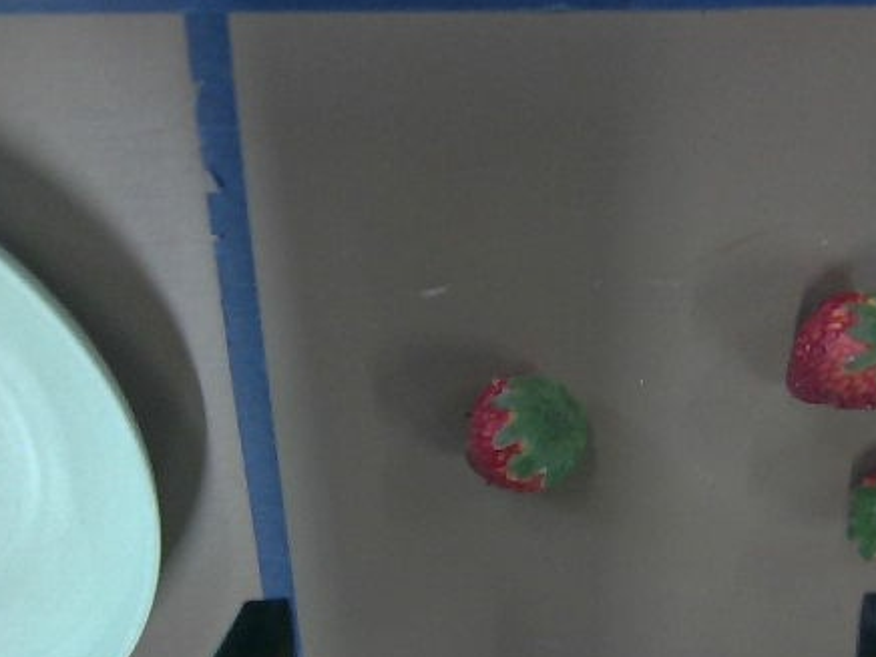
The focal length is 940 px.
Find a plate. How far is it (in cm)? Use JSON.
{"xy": [5, 521], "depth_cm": 26.2}
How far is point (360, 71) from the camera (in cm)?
21.7
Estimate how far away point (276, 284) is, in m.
0.240
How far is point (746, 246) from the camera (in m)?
0.242
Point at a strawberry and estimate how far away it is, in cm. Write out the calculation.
Location: (858, 356)
Opposite edges: (850, 409), (868, 293)
Size in the image = √((868 − 850)² + (409 − 293)²) = 117 px
Actual size ≈ 2.9 cm
Distance from the camera = focal length × actual size / size in the image = 940 × 2.9 / 117 = 23.3 cm
